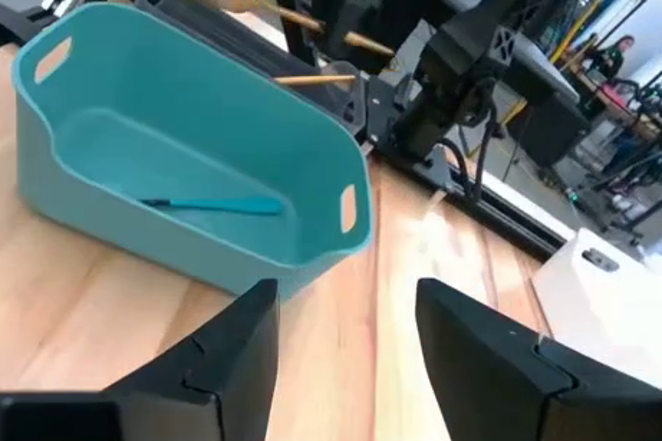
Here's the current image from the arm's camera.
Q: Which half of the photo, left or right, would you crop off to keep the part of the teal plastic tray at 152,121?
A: Right.
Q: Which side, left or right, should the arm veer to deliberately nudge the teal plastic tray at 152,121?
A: Left.
